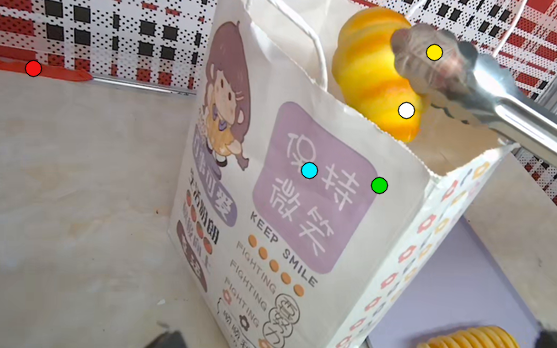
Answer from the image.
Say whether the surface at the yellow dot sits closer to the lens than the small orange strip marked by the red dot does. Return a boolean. True
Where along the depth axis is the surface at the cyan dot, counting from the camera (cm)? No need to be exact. 21
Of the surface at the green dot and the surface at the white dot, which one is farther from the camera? surface at the white dot
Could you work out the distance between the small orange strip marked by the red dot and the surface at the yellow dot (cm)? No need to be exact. 57
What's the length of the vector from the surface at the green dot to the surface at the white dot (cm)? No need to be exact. 6
